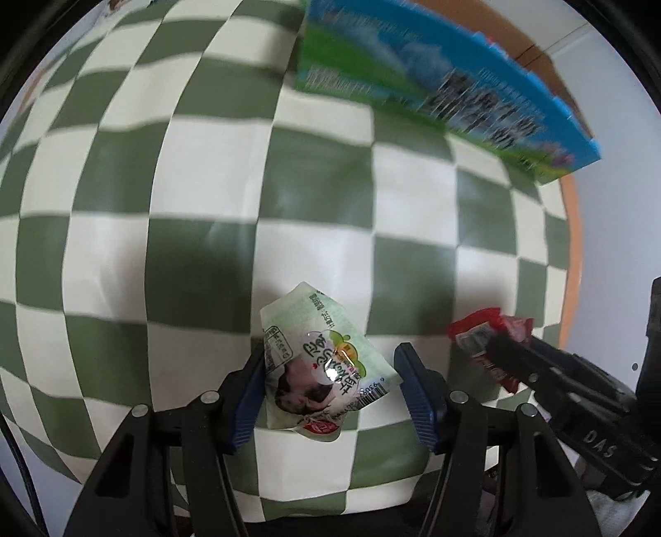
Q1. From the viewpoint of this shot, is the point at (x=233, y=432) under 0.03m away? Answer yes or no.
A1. No.

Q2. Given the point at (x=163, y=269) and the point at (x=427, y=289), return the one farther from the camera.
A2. point at (x=427, y=289)

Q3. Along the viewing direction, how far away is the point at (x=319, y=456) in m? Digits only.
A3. 0.145

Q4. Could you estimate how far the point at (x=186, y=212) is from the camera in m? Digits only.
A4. 0.124

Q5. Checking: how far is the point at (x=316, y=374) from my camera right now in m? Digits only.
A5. 0.091

